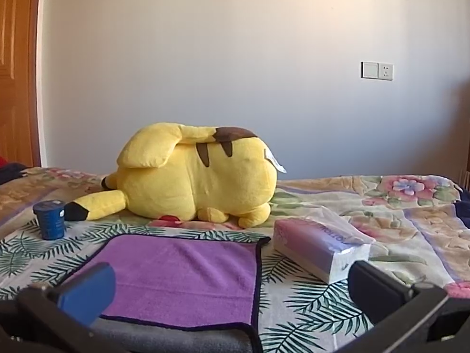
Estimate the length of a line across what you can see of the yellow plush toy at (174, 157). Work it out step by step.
Real size ≈ 21.6 cm
Edge pixels: (173, 216), (176, 123)
Size in the image = √((176 − 173)² + (216 − 123)²) = 93 px
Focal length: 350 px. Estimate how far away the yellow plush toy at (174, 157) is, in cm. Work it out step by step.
Depth = focal length × real size / size in the image = 350 × 21.6 / 93 = 81.3 cm
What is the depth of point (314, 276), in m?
0.525
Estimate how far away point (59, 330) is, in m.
0.065
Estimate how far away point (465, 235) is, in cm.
68.2
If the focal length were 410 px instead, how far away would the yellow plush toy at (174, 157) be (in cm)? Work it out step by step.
Depth = focal length × real size / size in the image = 410 × 21.6 / 93 = 95.2 cm
